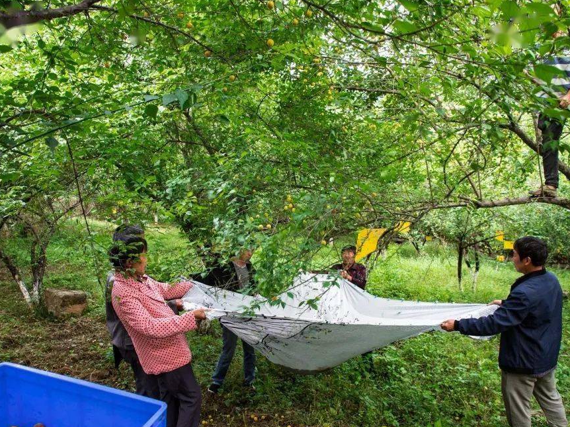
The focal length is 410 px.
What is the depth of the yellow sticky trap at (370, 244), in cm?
322.3
